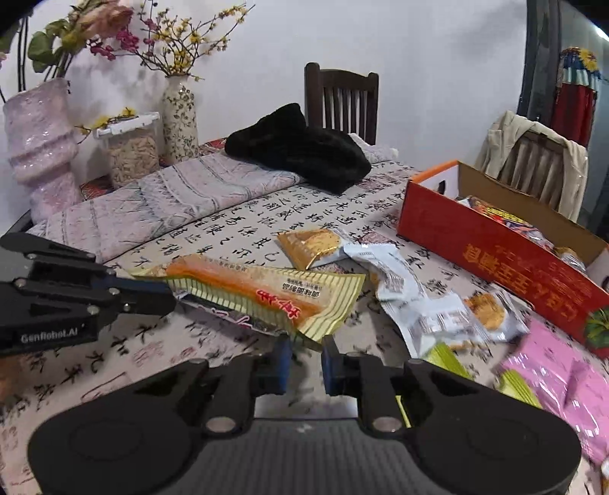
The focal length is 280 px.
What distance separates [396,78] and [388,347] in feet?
4.633

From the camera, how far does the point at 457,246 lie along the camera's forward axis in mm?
277

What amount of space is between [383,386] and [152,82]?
68.2cm

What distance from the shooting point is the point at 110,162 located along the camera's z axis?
37.4 cm

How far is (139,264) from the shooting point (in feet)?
0.856

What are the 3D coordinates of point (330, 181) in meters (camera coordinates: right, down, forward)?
(0.037, -0.141, 0.410)

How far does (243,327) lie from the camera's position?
209mm

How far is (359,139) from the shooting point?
0.691m

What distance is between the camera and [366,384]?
0.243 feet

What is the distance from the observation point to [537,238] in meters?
0.282

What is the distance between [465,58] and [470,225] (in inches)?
66.91

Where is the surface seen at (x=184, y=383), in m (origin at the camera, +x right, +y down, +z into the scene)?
(-0.034, 0.031, 0.071)

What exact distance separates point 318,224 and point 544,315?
28.9cm

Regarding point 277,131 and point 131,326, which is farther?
point 277,131

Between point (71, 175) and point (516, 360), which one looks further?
point (71, 175)

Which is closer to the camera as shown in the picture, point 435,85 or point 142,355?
point 142,355

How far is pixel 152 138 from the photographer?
40.9 centimetres

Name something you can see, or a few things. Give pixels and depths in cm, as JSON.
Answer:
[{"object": "red box", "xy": [495, 259], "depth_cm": 24.8}]
